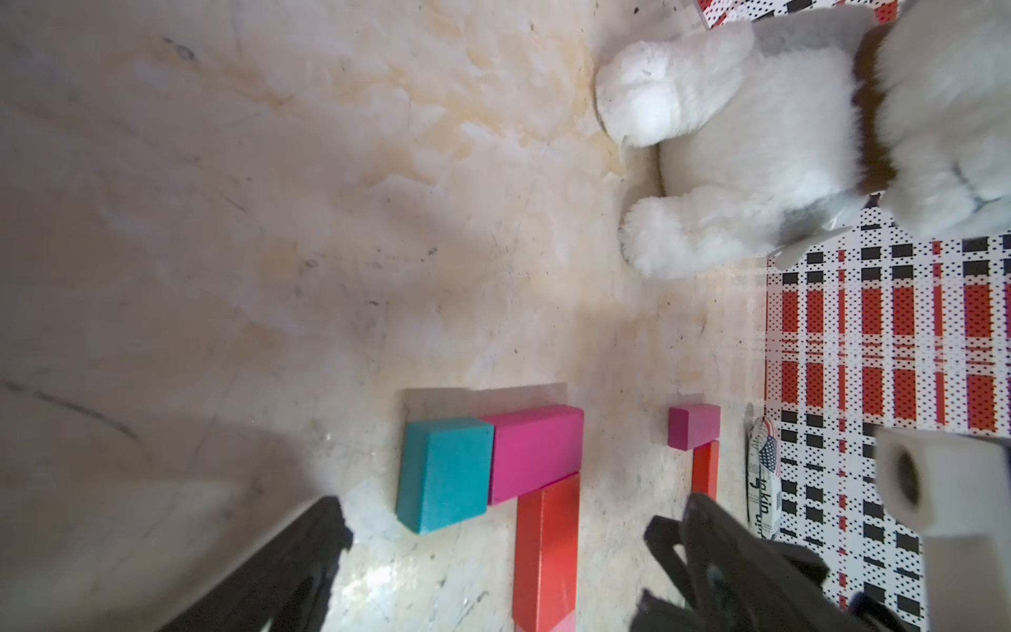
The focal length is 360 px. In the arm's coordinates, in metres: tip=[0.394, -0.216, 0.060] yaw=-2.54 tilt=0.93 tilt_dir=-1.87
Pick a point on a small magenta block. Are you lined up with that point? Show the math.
Small magenta block: pixel (693, 427)
Spot straight below the gripper: (442, 481)
Error right in the picture ≈ 0.244 m
Error up in the picture ≈ -0.027 m (measured parallel to the ground, though from here the point appears above the landing spot)
Picture right, in the arm's axes = (cos(yaw), sin(yaw)) = (cos(-2.54), sin(-2.54)) = (-0.824, -0.566)
Picture up, in the arm's axes = (-sin(yaw), cos(yaw)) = (0.566, -0.824)
Move = error right * picture right + error up * picture up = 0.244 * (-0.824, -0.566) + (-0.027) * (0.566, -0.824) = (-0.216, -0.116) m
New position = tip + move = (0.394, -0.216) + (-0.216, -0.116) = (0.178, -0.332) m
Length of the move = sqrt((-0.216)^2 + (-0.116)^2) = 0.245 m
Lined up (within 0.02 m)? 0.245 >= 0.02, so no
